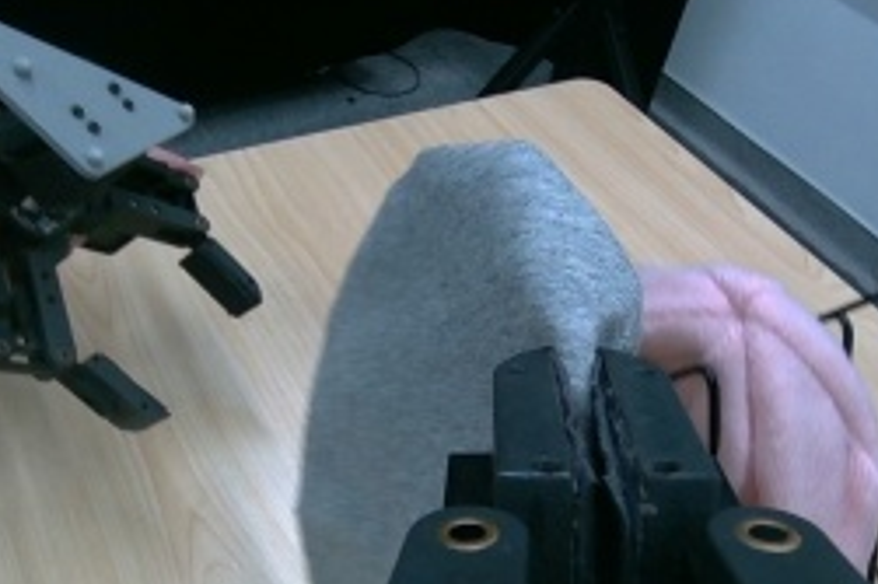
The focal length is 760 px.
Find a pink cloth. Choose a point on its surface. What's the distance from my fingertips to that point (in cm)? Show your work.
Where the fingertips would meet: pixel (569, 407), depth ≈ 11.2 cm
Pink cloth: pixel (729, 326), depth ≈ 23.1 cm
Ahead = object depth - fingertip depth = 23.1 - 11.2 = 11.9 cm
Right of the fingertips ≈ 5.8 cm
Down from the fingertips ≈ -1.7 cm
Straight-line distance = sqrt(ahead^2 + right^2 + down^2) = sqrt(11.9^2 + 5.8^2 + (-1.7)^2) = 13.3 cm
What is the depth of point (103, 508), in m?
0.36
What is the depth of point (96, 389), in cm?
30.3
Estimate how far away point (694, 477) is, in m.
0.07
